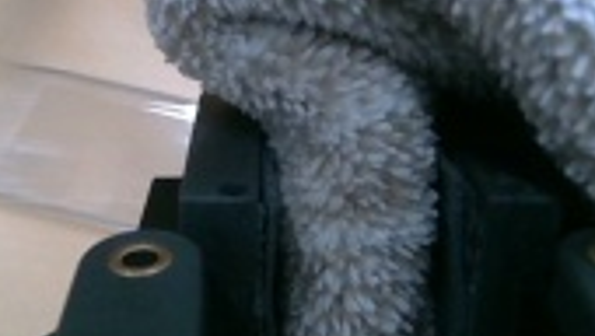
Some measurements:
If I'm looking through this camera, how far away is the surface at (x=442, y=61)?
8.1cm
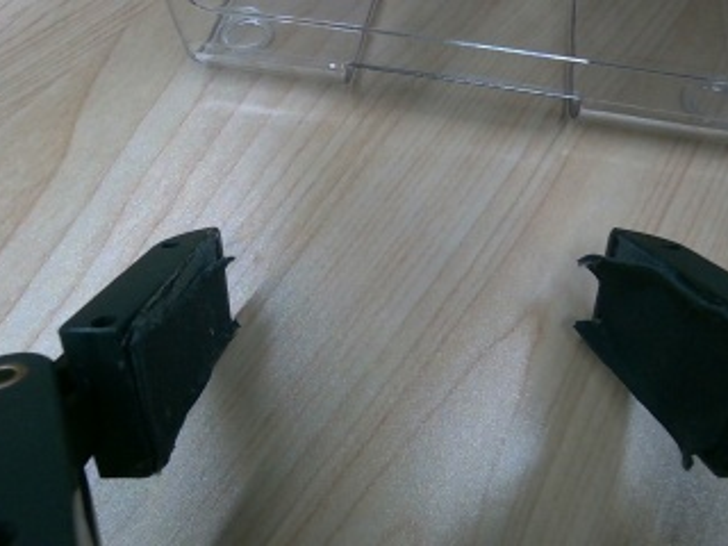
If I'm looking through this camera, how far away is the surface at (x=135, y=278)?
7.5cm
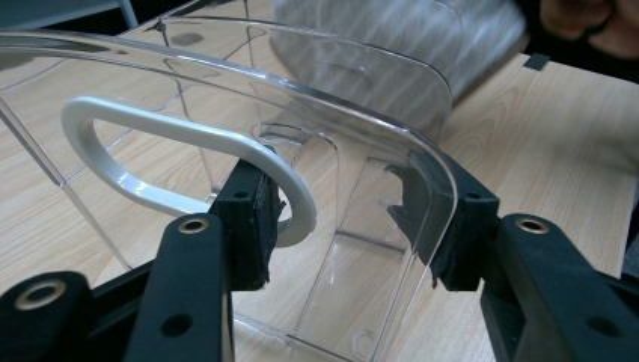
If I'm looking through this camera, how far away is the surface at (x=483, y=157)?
27.8cm
